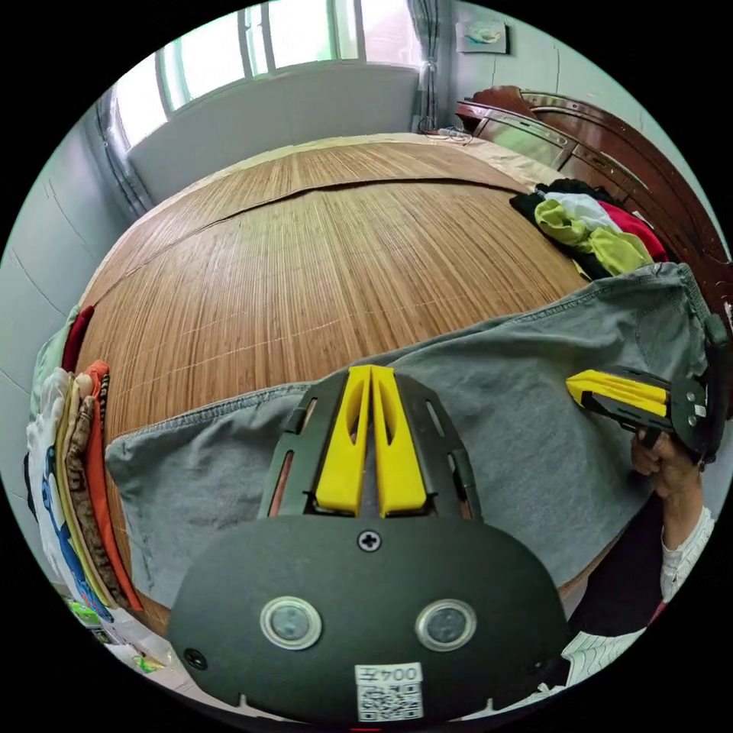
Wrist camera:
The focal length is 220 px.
checking depth order, the spot at pixel column 319, row 183 or the spot at pixel column 443, row 227 nearer the camera?
The spot at pixel column 443, row 227
checking depth order, the spot at pixel column 262, row 423 or the spot at pixel column 476, row 230 nearer the camera?
The spot at pixel column 262, row 423
checking depth order, the spot at pixel column 344, row 230 or the spot at pixel column 458, row 366 nearer the camera?
The spot at pixel column 458, row 366
How far into the scene is the spot at pixel column 272, row 298, counting from the camera? [inches] Round it. Spell it out.
Eleven inches
How far is the spot at pixel column 476, row 230 to the spot at pixel column 272, row 298? [inches] Round it. Spell it out.
Fifteen inches
